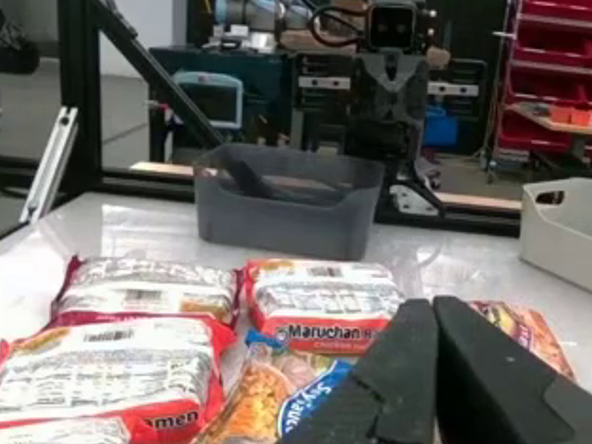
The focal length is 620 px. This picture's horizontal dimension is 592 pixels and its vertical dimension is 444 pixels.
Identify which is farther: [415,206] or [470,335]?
[415,206]

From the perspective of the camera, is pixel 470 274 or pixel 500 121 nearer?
pixel 470 274

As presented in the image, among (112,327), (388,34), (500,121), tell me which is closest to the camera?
(112,327)

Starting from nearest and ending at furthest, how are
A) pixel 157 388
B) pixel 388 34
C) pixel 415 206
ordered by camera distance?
pixel 157 388 → pixel 388 34 → pixel 415 206

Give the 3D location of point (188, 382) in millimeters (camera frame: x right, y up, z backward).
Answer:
(-60, -91, -356)

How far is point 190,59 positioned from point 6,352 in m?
2.416

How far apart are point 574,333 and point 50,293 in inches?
17.30

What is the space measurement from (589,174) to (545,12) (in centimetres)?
155.9

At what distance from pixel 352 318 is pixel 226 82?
231.3cm

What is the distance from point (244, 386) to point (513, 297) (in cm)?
32.0

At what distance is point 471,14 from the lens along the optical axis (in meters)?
3.916

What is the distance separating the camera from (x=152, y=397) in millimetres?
342

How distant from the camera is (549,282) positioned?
610mm

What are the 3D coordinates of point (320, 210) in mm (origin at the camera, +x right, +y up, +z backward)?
(26, 11, -606)

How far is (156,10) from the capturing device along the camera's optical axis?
4.326 m

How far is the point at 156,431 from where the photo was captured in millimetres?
327

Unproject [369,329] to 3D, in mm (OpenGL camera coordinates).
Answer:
(55, -78, -443)

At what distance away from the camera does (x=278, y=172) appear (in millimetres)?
728

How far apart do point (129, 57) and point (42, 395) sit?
0.474 m

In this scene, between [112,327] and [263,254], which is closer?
[112,327]

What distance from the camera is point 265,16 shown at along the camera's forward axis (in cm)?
281.4

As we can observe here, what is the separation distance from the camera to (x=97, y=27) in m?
0.716

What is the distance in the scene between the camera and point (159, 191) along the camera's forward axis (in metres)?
0.774
